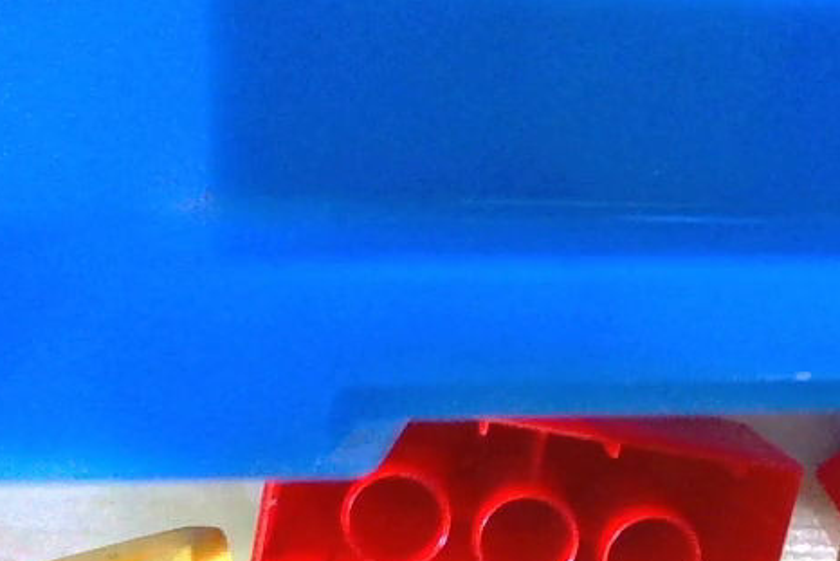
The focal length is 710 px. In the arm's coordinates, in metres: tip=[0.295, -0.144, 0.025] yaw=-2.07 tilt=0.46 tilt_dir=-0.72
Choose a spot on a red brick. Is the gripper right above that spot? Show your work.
Red brick: pixel (525, 545)
Where the gripper would land: (530, 520)
Gap right in the image: about -0.001 m
Gap up in the image: about -0.002 m
Image right, in the arm's axes = (cos(yaw), sin(yaw)) = (cos(-2.07), sin(-2.07)) = (-0.479, -0.878)
Image up, in the arm's axes = (-sin(yaw), cos(yaw)) = (0.878, -0.479)
Move = gap right * image right + gap up * image up = -0.001 * (-0.479, -0.878) + (-0.002) * (0.878, -0.479) = (-0.001, 0.002) m
Target = tip + move = (0.295, -0.144) + (-0.001, 0.002) = (0.294, -0.142) m
Distance to move = sqrt((-0.001)^2 + 0.002^2) = 0.002 m
Lined up (within 0.02 m)? 0.002 < 0.02, so yes
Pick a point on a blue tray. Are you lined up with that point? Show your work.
Blue tray: pixel (485, 284)
Where the gripper would land: (530, 520)
Gap right in the image: about -0.008 m
Gap up in the image: about 0.033 m
Image right, in the arm's axes = (cos(yaw), sin(yaw)) = (cos(-2.07), sin(-2.07)) = (-0.479, -0.878)
Image up, in the arm's axes = (-sin(yaw), cos(yaw)) = (0.878, -0.479)
Move = gap right * image right + gap up * image up = -0.008 * (-0.479, -0.878) + 0.033 * (0.878, -0.479) = (0.033, -0.009) m
Target = tip + move = (0.295, -0.144) + (0.033, -0.009) = (0.328, -0.153) m
Distance to move = sqrt(0.033^2 + (-0.009)^2) = 0.034 m
Lined up (within 0.02 m)? 0.034 >= 0.02, so no
